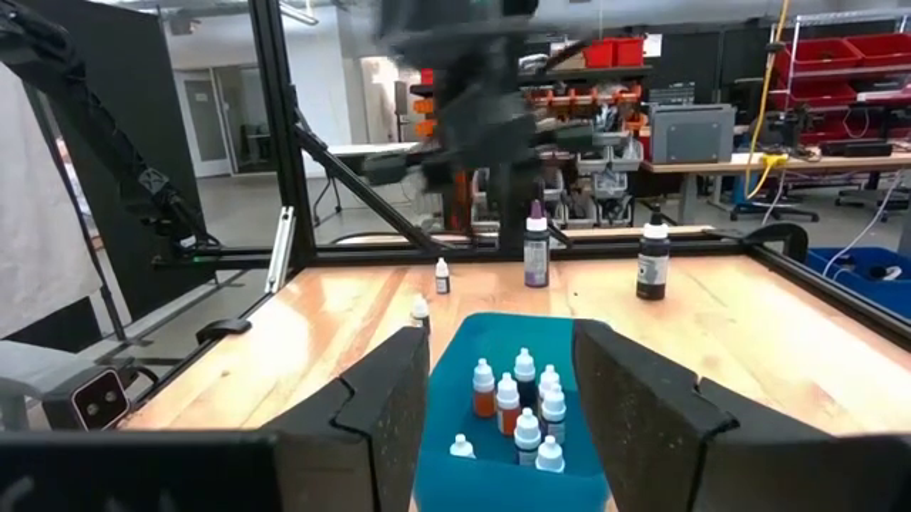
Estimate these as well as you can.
For the fingers to point straight at the white cap located at x=523, y=370, how much horizontal and vertical travel is needed? Answer in centimeters. No need to be exact. right: 4 centimeters, down: 17 centimeters
What is the fingertip distance to the small orange bottle located at x=486, y=397? Answer in centimeters. No need to be exact. 30 centimeters
How far forward must the end effector still travel before its fingertips draw level with the white cap located at x=523, y=370? Answer in centimeters. No need to be exact. 23 centimeters
